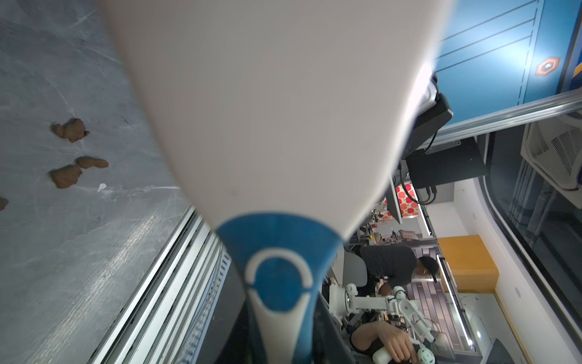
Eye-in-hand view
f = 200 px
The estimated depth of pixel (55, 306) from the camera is 221 millimetres.
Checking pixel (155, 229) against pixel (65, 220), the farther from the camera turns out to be pixel (155, 229).
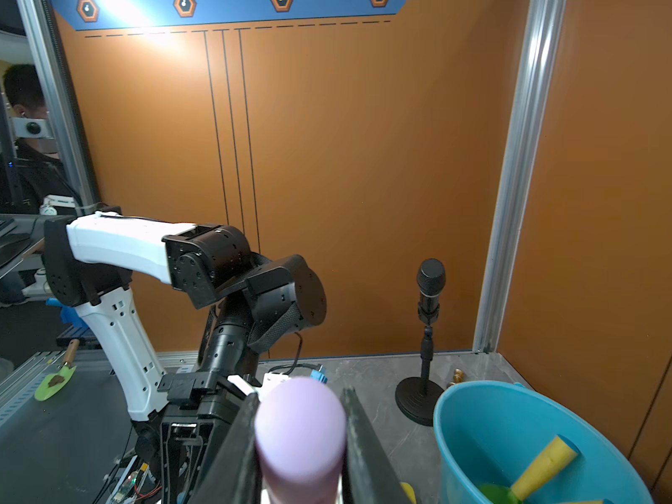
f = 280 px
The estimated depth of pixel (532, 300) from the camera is 723 millimetres.
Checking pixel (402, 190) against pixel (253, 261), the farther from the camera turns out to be pixel (402, 190).
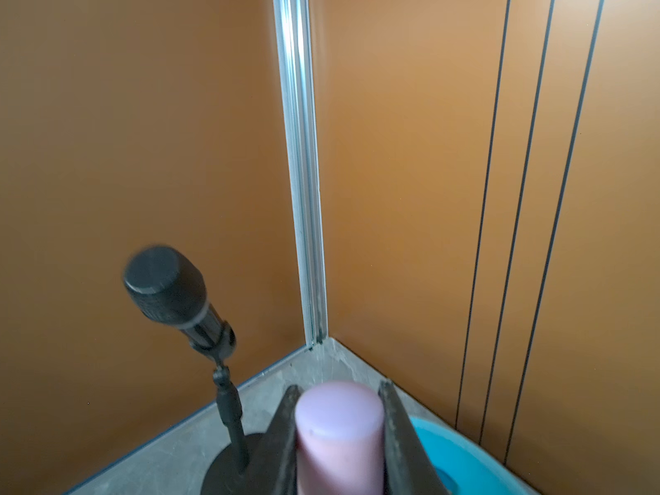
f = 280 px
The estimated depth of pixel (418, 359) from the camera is 470 millimetres.
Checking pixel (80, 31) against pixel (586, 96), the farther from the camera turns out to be pixel (80, 31).
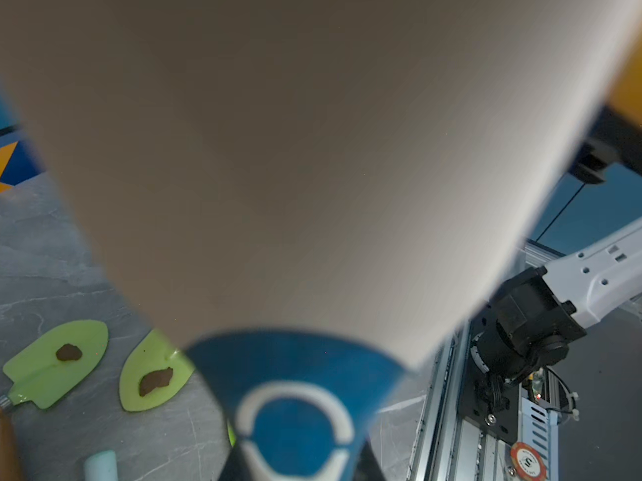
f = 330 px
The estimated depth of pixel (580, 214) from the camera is 638 millimetres.
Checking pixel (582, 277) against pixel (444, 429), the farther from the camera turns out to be pixel (444, 429).
